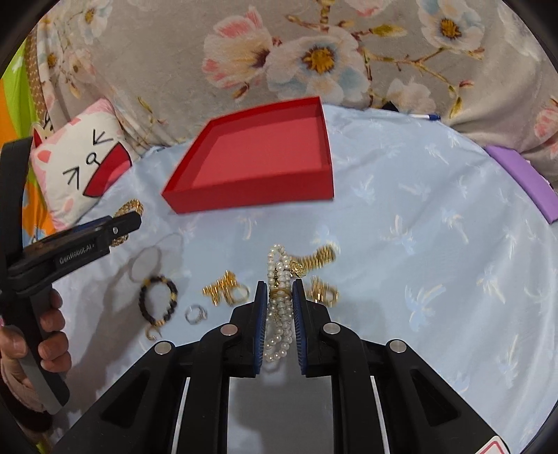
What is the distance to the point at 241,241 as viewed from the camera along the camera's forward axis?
250mm

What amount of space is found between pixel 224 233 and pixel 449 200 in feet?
0.993

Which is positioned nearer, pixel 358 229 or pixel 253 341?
pixel 253 341

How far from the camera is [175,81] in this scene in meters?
0.396

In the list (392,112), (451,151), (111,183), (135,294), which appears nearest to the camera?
(135,294)

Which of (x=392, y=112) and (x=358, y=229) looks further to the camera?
(x=392, y=112)

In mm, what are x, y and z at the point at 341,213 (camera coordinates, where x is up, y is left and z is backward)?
(26, -74, -250)

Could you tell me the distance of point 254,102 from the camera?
1.492ft

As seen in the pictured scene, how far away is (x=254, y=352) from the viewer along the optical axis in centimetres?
6.5

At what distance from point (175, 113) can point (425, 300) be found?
66.4 centimetres

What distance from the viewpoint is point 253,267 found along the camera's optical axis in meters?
0.222

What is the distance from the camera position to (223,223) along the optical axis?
10.93 inches

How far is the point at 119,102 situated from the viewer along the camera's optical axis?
0.443 metres

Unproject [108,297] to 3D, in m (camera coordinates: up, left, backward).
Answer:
(-0.088, 0.243, -0.224)

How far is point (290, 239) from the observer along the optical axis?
0.237 metres

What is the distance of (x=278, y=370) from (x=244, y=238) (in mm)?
153

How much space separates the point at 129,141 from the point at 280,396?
81.3 centimetres

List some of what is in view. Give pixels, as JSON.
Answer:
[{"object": "pearl bracelet", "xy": [277, 269]}]
